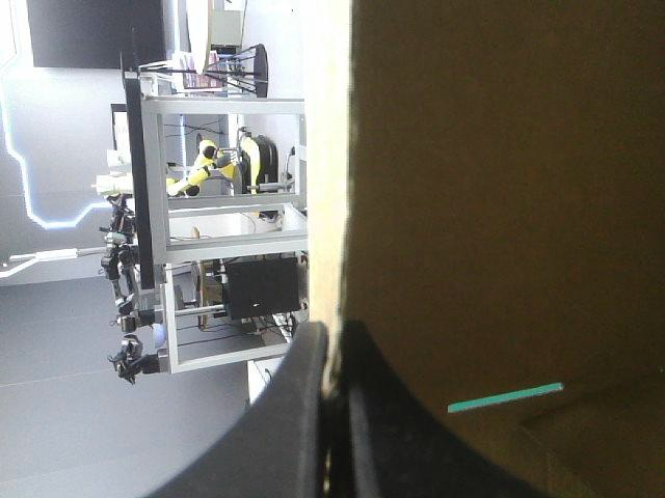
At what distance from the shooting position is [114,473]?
131.7 cm

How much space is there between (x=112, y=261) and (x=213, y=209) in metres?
0.321

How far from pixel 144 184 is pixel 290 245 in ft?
1.196

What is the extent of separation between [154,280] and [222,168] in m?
0.931

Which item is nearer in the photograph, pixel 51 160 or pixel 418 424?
pixel 418 424

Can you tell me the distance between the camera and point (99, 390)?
156.4 cm

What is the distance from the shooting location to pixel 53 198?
2.320 m

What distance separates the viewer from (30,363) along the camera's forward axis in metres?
1.619

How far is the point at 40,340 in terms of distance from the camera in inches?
67.70

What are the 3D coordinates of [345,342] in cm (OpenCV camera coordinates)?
(0.3, 2.4, 10.3)

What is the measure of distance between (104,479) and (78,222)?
1.362 m

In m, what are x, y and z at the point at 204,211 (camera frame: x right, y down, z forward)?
(-0.351, -0.035, 1.455)

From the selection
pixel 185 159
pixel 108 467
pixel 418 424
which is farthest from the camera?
pixel 185 159

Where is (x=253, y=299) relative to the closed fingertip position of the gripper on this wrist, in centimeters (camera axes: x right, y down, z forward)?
(-20.5, 17.4, 126.6)

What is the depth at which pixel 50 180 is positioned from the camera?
2.316m

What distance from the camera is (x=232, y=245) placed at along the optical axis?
1204 mm

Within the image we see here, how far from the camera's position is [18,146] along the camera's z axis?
2.271 m

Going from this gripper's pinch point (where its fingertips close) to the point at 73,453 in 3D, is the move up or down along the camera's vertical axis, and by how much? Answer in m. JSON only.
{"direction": "down", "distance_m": 0.569}

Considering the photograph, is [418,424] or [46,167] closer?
[418,424]

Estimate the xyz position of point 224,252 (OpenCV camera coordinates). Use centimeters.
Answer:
(-24.0, 6.8, 119.4)

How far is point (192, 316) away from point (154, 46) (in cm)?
152.4

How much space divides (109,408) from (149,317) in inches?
18.17

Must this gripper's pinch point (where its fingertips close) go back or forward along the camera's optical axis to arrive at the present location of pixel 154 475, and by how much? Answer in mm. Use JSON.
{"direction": "forward", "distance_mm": 1211}

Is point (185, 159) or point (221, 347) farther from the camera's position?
point (185, 159)

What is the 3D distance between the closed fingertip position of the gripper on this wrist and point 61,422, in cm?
159.2

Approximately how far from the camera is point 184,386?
5.373ft

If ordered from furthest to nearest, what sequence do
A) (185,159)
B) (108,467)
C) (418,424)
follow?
(185,159), (108,467), (418,424)
